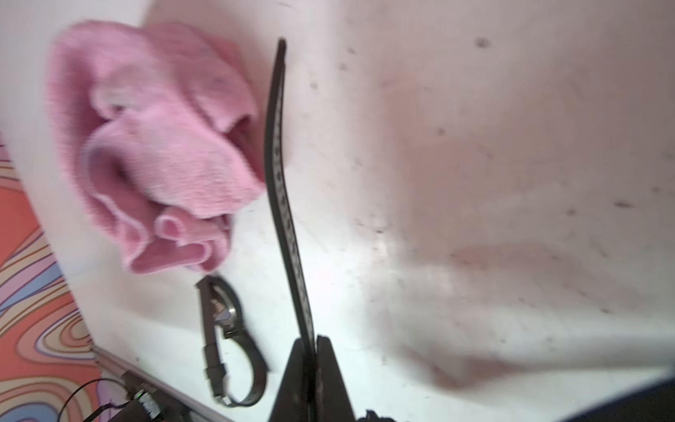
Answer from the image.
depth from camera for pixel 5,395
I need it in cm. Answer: 46.5
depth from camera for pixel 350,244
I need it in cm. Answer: 13.5
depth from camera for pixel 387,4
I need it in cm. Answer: 9.2
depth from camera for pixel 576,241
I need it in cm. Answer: 9.2
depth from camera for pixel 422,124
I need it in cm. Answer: 10.0
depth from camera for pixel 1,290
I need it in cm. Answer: 46.7
